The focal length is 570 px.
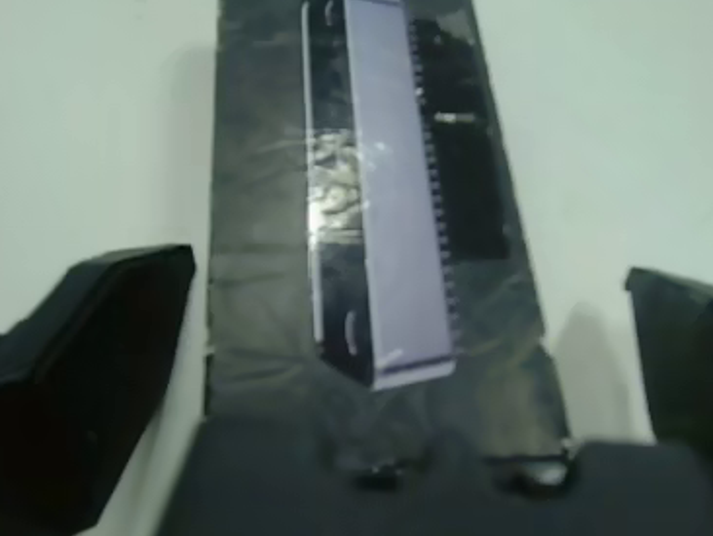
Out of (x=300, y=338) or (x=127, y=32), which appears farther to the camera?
(x=127, y=32)

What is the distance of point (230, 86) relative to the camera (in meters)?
0.110

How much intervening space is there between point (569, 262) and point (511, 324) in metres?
0.047

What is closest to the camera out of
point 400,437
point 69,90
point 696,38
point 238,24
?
point 400,437

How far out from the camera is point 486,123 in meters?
0.111

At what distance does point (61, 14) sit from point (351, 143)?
9.7cm

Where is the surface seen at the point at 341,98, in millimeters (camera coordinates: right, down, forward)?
(-2, -31, 109)

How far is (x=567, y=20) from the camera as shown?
17.0 cm

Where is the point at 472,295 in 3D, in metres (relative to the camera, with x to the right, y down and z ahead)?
(0.018, 0.004, 0.091)

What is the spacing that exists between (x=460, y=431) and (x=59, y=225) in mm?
94

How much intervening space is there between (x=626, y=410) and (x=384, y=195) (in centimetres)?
6.7

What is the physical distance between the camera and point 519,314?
0.297 ft

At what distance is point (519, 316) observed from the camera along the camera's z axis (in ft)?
0.296

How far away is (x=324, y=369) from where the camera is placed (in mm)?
82

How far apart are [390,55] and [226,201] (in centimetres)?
4.6

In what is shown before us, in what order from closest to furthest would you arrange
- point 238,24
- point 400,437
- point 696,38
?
point 400,437 < point 238,24 < point 696,38

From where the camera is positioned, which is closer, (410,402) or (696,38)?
(410,402)

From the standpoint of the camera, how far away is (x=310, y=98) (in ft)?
0.356

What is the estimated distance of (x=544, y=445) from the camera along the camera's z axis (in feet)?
0.259

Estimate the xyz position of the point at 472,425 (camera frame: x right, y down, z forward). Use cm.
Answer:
(1.6, 2.2, 7.9)

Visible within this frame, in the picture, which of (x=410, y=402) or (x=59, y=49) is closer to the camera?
(x=410, y=402)

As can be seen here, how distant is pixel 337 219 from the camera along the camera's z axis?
0.312 feet
